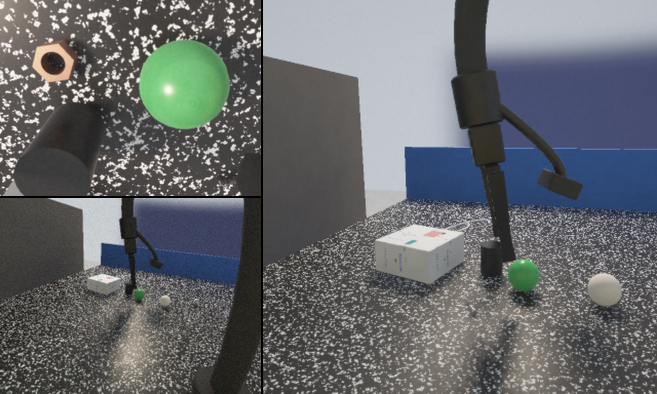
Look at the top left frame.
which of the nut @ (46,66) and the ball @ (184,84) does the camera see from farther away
the nut

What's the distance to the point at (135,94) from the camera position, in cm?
about 14.4 cm

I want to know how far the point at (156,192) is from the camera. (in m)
about 0.175 m

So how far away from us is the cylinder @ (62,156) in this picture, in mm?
about 108 mm

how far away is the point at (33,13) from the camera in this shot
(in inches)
about 5.0 in

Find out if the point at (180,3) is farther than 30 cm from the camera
no

